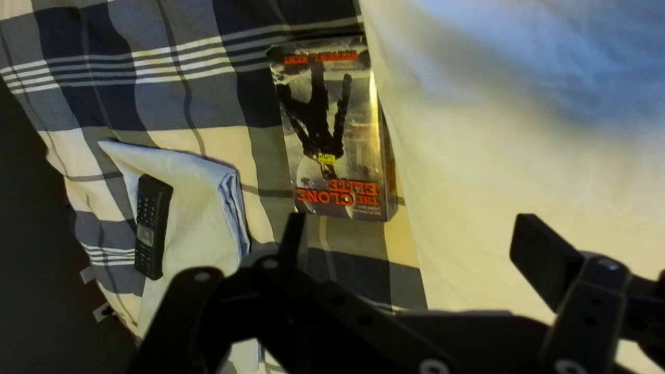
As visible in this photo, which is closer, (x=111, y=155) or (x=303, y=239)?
(x=303, y=239)

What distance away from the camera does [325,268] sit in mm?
476

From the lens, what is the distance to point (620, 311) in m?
0.09

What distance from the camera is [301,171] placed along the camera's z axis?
0.40 metres

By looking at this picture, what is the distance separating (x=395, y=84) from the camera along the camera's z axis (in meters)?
0.25

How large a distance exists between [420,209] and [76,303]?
82.78 inches

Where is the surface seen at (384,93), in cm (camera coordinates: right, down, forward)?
(3.4, -6.6, 26.4)

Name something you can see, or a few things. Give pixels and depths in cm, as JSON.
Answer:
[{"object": "remote", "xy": [154, 226], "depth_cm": 59.8}]

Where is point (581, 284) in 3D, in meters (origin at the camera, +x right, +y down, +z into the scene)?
(0.064, 0.025, 0.099)

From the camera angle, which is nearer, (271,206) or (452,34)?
(452,34)

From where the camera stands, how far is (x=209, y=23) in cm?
39.5

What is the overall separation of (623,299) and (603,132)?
14.4 centimetres

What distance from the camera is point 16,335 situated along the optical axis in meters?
1.64

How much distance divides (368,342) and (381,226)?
334 mm

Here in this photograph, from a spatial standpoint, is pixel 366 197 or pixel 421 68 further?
pixel 366 197

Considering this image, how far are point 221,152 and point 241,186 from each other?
48mm

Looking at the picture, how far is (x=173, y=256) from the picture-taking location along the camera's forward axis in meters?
0.60

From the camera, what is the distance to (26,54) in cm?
55.0
